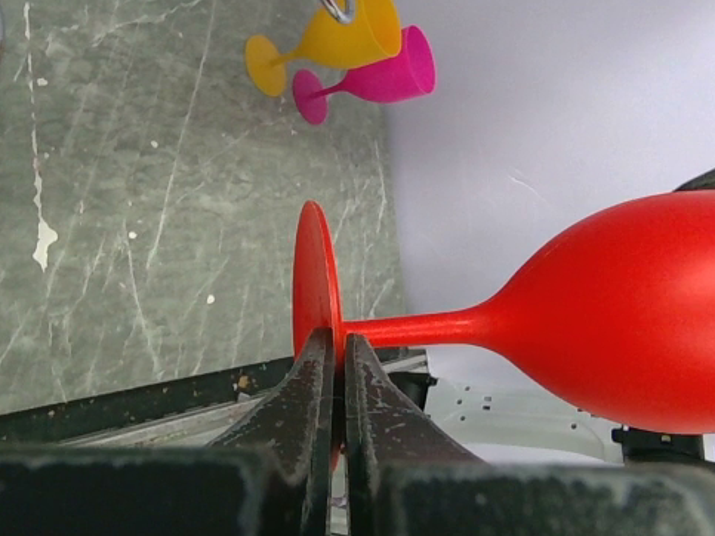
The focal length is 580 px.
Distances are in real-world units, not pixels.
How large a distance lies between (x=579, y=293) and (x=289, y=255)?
0.541 metres

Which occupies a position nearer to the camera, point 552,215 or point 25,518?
point 25,518

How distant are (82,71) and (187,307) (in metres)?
0.228

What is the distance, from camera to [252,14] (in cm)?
69.4

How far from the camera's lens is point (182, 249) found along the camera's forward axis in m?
0.558

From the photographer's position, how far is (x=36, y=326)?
0.427 m

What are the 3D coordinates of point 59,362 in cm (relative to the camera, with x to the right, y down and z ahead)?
(-23.0, 7.3, 44.0)

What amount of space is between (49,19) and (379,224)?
540 mm

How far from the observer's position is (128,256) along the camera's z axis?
50.4 centimetres

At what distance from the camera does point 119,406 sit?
1.611 ft

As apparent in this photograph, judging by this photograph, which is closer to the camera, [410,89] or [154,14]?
[154,14]

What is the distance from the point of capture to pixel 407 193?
0.981 meters

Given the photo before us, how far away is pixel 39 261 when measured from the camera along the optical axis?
435 mm

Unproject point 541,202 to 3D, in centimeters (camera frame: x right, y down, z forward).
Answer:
(27.6, -9.9, 87.2)

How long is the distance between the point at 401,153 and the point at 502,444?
559mm

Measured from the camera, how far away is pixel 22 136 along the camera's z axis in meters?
0.436

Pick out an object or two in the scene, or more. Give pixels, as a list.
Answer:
- orange glass [335, 42]
- pink glass [379, 74]
